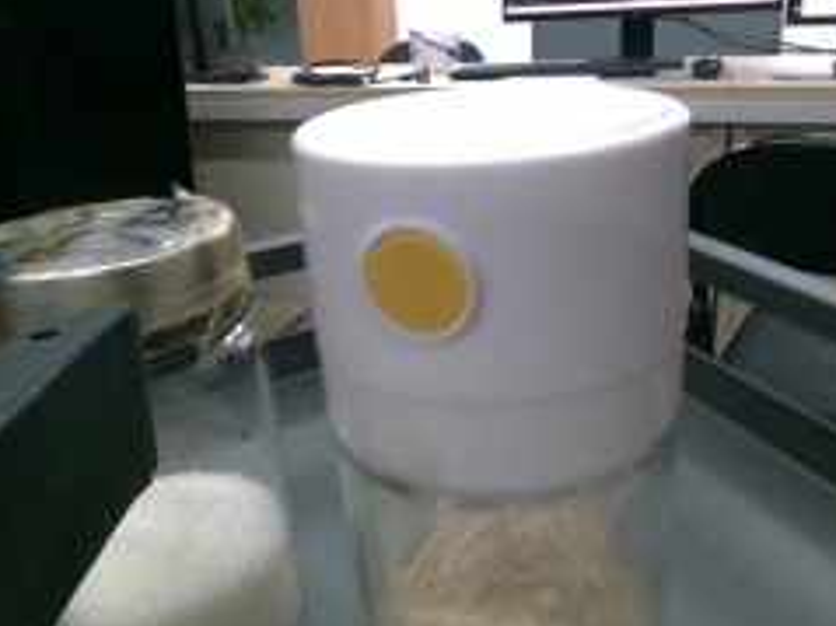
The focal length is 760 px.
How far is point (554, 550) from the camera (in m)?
0.119
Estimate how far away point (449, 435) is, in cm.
10.9
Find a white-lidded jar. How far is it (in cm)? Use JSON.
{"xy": [494, 197], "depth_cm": 9.6}
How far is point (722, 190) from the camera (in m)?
0.854
